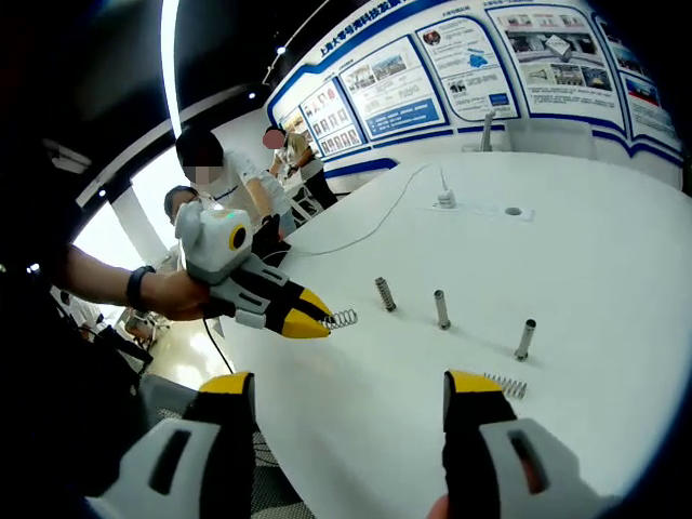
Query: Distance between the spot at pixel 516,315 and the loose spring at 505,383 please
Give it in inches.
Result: ~3.8 inches
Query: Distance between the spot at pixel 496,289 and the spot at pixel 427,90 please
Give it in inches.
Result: ~90.3 inches
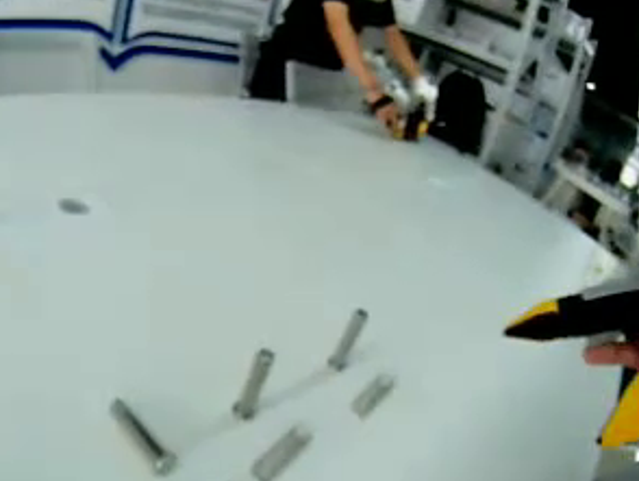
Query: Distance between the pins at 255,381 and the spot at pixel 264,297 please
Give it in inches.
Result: ~6.4 inches
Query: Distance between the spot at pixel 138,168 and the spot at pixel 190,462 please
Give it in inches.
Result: ~19.0 inches
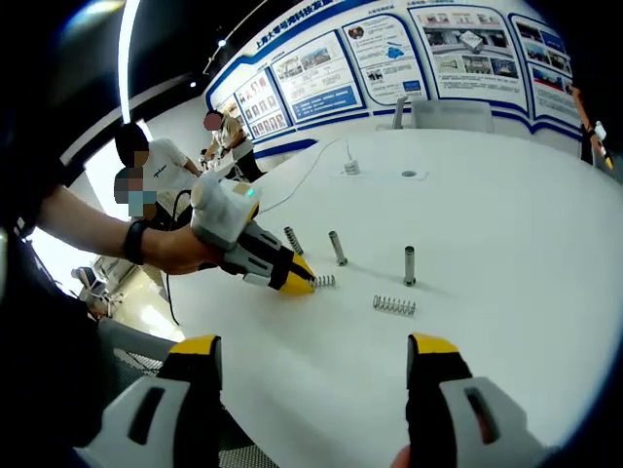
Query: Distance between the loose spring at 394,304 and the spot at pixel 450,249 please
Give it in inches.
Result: ~5.0 inches
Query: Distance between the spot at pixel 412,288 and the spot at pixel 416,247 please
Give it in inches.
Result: ~3.0 inches
